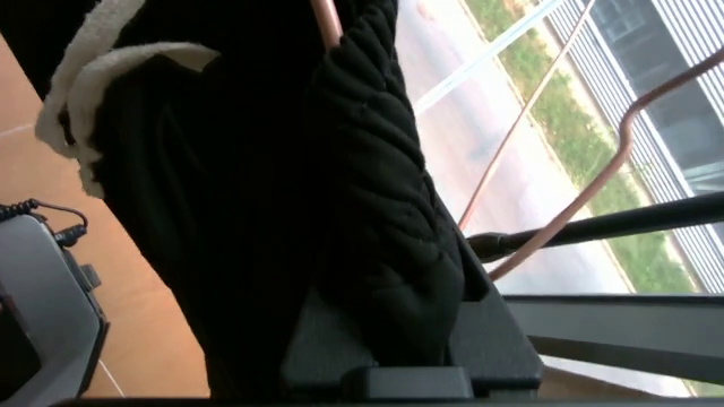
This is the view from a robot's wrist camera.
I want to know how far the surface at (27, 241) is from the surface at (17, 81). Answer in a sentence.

Taking depth into account, the surface at (27, 241) and the surface at (17, 81) are 45.7 centimeters apart.

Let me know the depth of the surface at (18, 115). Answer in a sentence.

The camera sees the surface at (18, 115) at a depth of 81.5 centimeters.

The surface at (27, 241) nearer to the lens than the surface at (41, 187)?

yes

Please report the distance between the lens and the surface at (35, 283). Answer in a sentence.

The photo places the surface at (35, 283) at a depth of 65.7 centimeters.

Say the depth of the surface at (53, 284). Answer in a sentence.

Seen from the camera, the surface at (53, 284) lies at a depth of 67.3 centimeters.

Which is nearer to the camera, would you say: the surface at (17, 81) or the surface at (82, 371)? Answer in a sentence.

Of the surface at (17, 81) and the surface at (82, 371), nearest the camera position is the surface at (82, 371).

